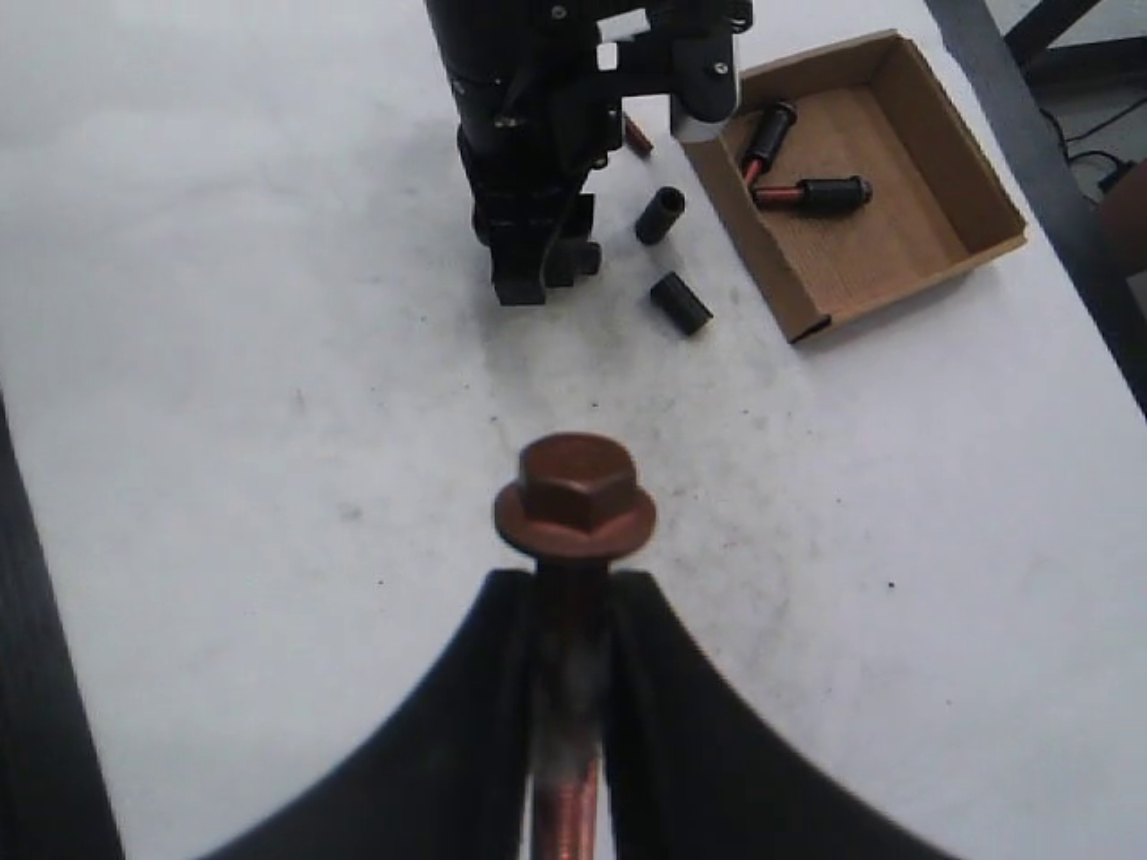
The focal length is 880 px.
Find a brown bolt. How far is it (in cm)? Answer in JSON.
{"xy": [576, 509], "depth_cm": 10.4}
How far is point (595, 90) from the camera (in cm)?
35.2
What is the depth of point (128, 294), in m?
0.41
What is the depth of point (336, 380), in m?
0.42
